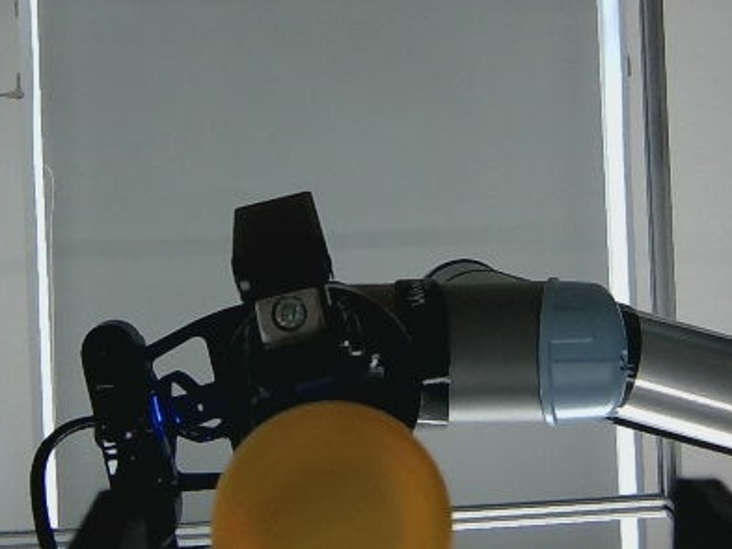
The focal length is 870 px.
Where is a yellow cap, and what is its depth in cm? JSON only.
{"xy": [330, 508], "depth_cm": 15.6}
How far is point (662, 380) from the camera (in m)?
0.546
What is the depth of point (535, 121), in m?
2.486
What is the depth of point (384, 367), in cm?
30.5
